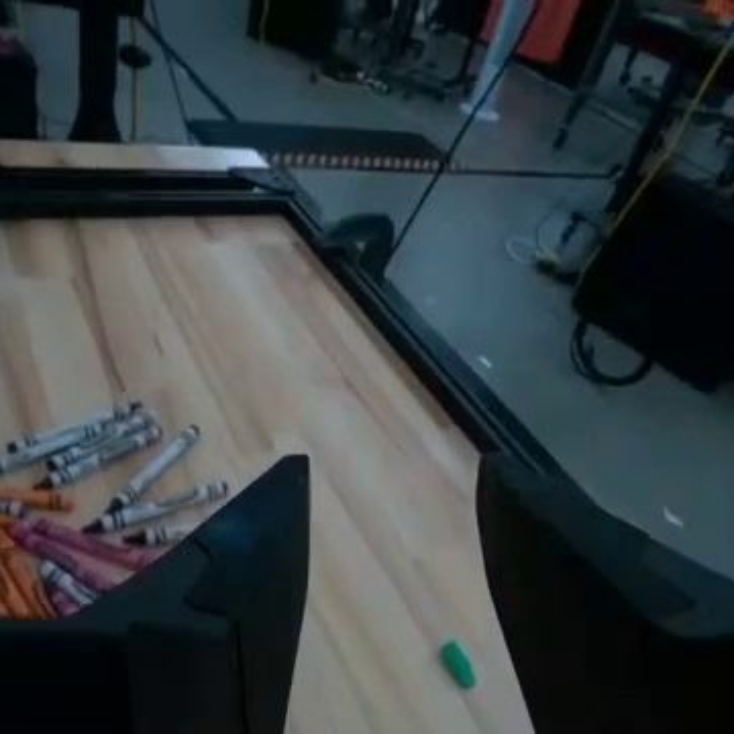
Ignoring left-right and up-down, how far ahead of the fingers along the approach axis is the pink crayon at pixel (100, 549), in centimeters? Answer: 21.3 centimeters
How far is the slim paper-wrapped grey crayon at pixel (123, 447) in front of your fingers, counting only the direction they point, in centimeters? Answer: 29.0 centimeters
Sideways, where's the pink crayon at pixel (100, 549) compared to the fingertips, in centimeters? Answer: Left: 13.8 centimeters
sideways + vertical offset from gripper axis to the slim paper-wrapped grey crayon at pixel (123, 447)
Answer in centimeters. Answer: Left: 14.6 centimeters / down: 14.3 centimeters
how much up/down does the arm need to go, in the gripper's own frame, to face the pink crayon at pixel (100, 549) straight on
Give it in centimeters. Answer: Down: 16.6 centimeters
